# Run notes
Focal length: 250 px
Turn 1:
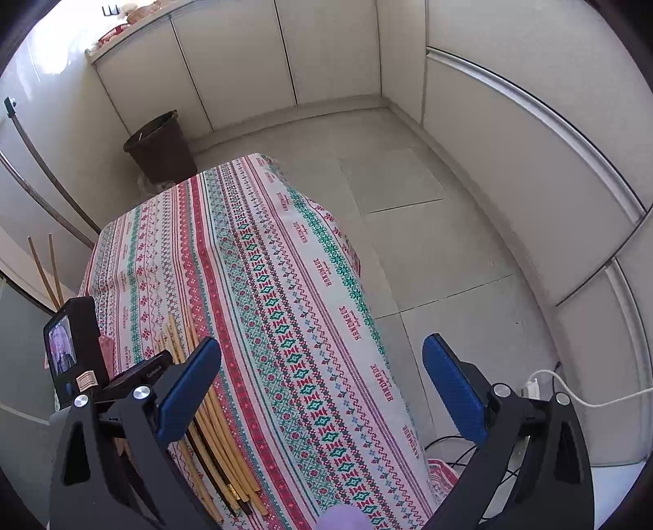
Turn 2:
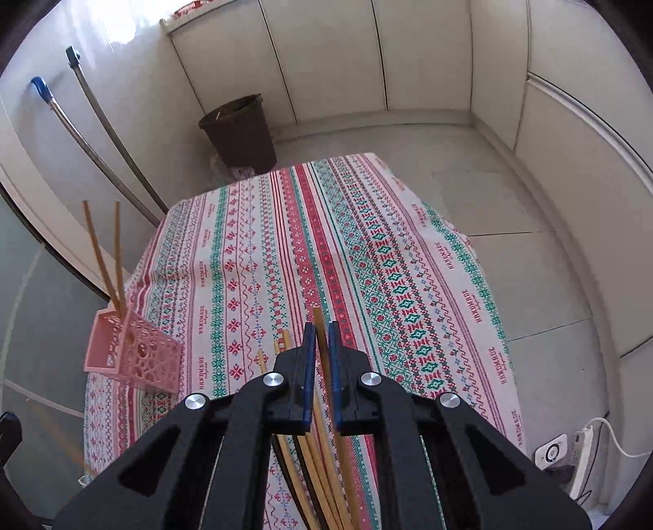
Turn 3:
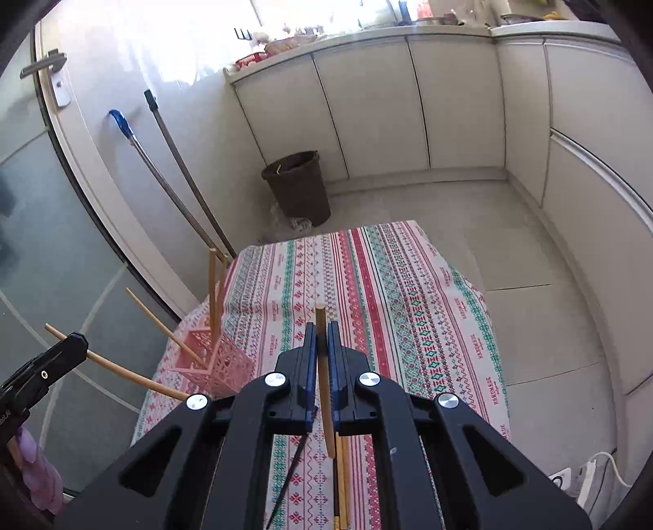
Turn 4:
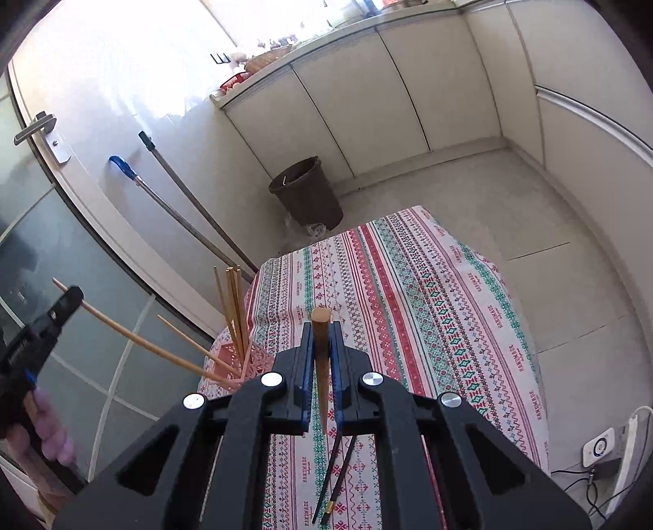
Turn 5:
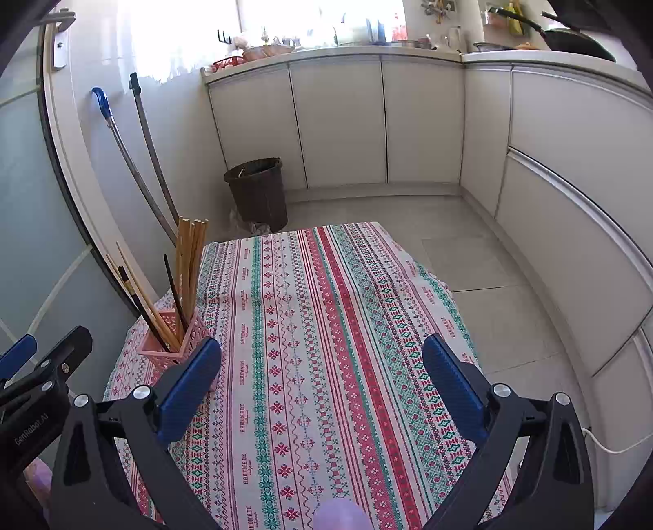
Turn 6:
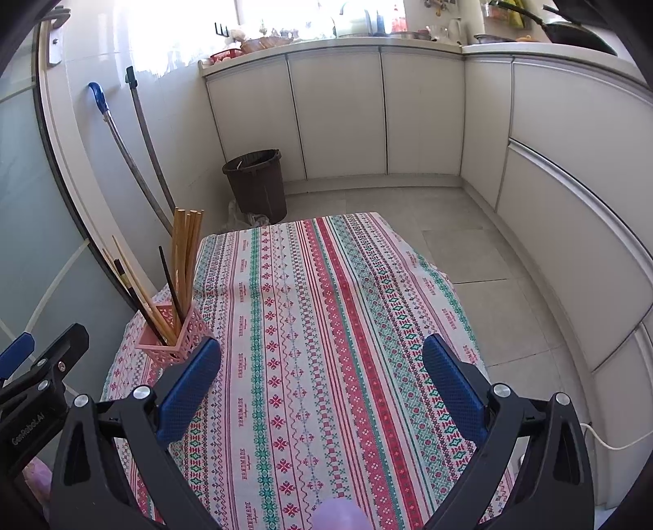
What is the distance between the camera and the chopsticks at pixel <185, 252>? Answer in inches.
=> 9.9
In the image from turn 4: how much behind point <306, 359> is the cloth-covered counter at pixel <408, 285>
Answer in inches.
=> 12.1
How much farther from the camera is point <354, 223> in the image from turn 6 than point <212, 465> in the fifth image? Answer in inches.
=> 12.9
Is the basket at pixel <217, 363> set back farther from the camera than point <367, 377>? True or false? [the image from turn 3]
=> True.
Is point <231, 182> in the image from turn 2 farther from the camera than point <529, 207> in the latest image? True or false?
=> True.
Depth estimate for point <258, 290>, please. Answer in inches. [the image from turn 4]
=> 24.6
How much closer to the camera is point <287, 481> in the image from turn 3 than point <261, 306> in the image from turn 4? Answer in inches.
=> 13.1
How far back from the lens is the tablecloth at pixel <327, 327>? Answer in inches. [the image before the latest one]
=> 14.9
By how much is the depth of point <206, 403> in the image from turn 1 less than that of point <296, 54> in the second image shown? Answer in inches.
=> 19.0
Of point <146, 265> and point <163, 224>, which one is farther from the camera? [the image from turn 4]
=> point <163, 224>
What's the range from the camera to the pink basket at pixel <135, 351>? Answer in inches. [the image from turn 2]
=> 7.7
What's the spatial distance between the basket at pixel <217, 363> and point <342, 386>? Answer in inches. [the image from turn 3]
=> 10.9
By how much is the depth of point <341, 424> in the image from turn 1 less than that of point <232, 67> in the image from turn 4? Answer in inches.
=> 36.1
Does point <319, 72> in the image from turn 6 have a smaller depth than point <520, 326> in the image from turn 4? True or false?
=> False.
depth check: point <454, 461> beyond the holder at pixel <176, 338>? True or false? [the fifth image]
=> False.
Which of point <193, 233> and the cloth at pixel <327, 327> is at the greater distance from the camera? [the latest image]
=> cloth at pixel <327, 327>
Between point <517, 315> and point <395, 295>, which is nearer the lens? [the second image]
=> point <395, 295>
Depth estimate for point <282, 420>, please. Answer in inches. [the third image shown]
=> 2.5
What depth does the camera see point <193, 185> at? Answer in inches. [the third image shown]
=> 25.6
